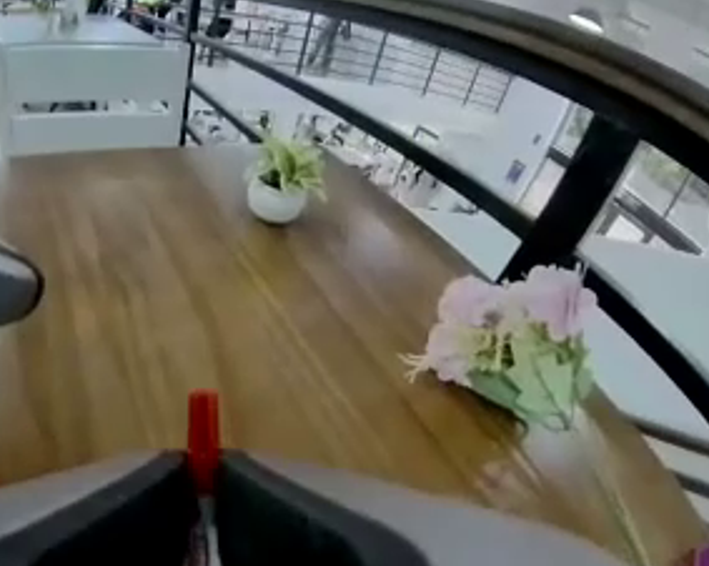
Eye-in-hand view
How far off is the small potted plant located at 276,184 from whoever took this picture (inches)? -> 14.8 in
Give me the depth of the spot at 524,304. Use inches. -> 11.1 in
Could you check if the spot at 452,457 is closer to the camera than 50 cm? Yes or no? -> yes
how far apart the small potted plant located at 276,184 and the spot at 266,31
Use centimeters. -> 492.2 cm
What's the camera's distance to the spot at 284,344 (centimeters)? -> 27.5 cm
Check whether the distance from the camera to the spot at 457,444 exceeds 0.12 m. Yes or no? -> yes
